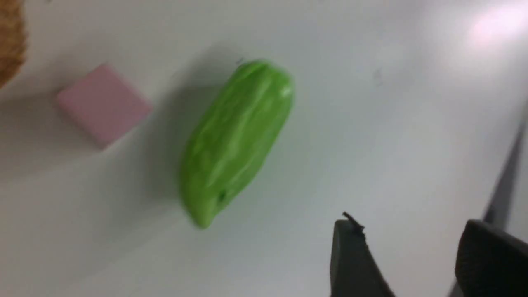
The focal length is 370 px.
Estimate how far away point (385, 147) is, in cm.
37.2
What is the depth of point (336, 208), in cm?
32.1
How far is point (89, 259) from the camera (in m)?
0.214
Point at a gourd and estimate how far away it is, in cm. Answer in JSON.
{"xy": [235, 137], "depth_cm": 22.0}
